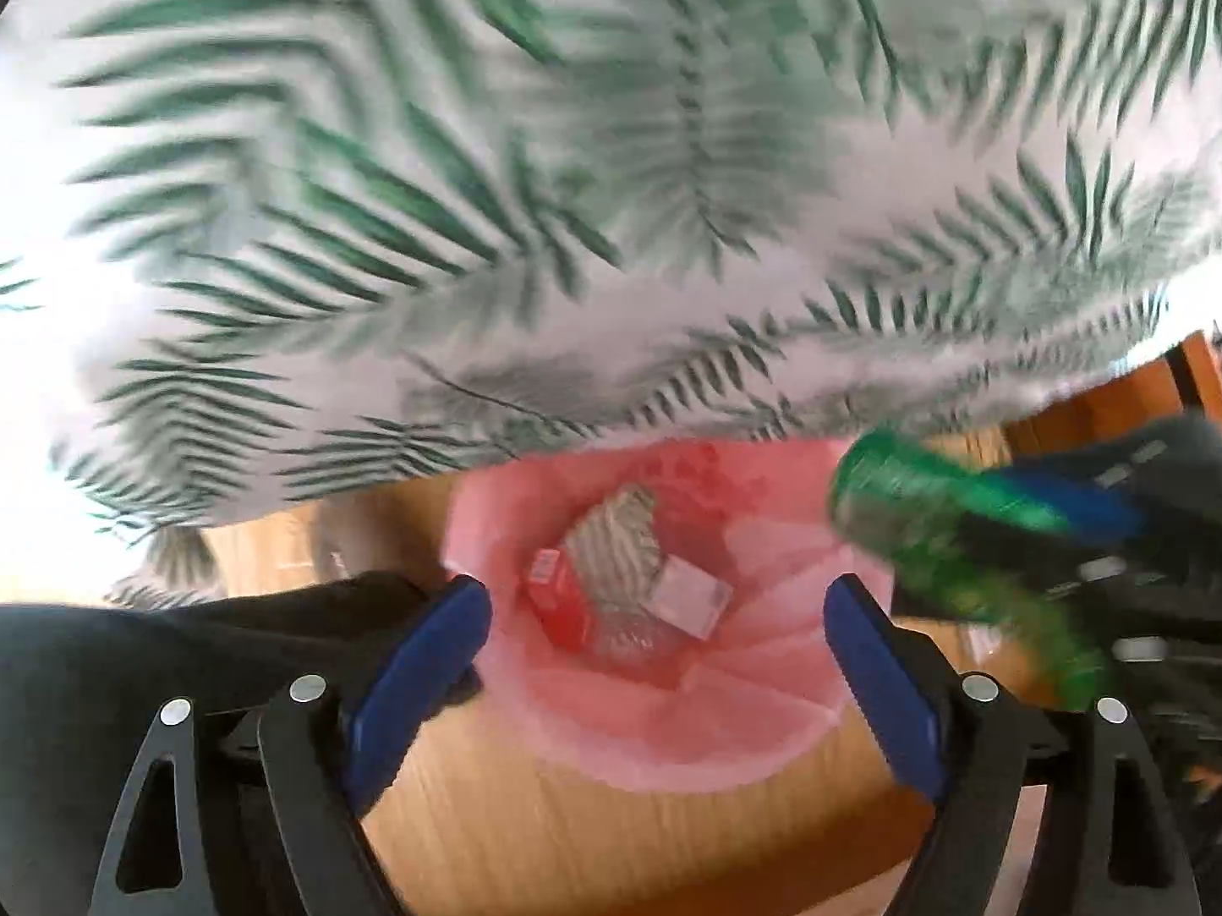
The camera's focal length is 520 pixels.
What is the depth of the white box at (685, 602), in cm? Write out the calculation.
Physical span ≈ 6.8 cm
Opposite edges: (673, 626), (703, 570)
Span in the image = √((703 − 673)² + (626 − 570)²) = 64 px
Depth = focal length × physical span / span in the image = 520 × 6.8 / 64 = 55.2 cm
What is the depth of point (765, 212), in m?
0.123
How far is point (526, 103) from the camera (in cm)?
7.8
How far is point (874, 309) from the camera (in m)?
0.187
